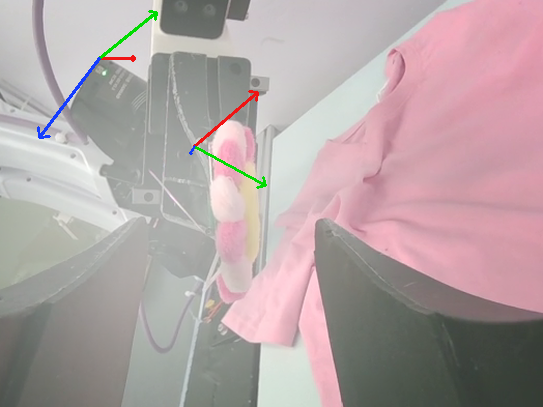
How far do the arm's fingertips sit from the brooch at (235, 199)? I estimate 0.8 inches.
